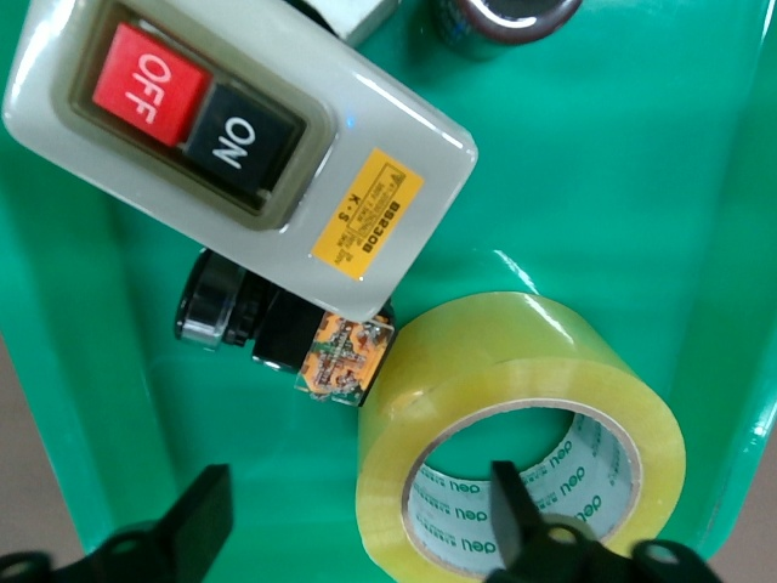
1. Stitching this image onto the left end of a panorama, would the tape near (522, 439) sit nearer the stitch line than the far edge? Format: JSON
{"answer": "yes"}
2. If the robot turned its wrist camera as little as possible so that the tape near (522, 439) ended up dead centre, would it turn right or left? Format: JSON
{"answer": "right"}
3. What sign is the green tray near (631, 159)'s horizontal offset from centre if leftward counts as positive, negative or positive? Format: JSON
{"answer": "negative"}
